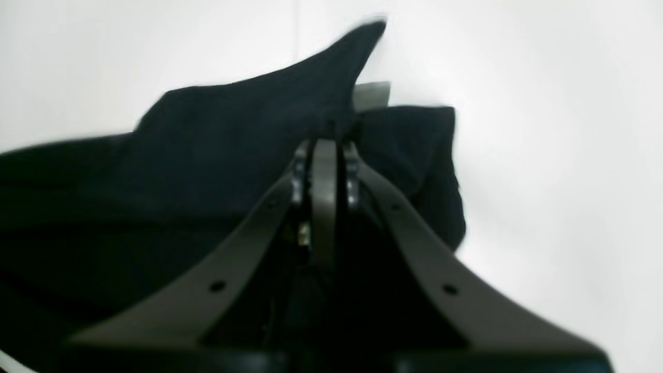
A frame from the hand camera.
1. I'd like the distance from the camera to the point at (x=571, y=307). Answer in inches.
The distance between the lens and the point at (x=571, y=307) is 7.9 in.
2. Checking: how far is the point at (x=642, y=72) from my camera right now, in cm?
The point at (x=642, y=72) sits 20.8 cm from the camera.
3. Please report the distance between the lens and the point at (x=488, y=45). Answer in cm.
Measured from the camera, the point at (x=488, y=45) is 21.8 cm away.
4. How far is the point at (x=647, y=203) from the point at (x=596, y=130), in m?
The point at (x=647, y=203) and the point at (x=596, y=130) sit about 0.063 m from each other.
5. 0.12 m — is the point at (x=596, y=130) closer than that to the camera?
no
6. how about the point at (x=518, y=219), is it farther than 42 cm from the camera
no
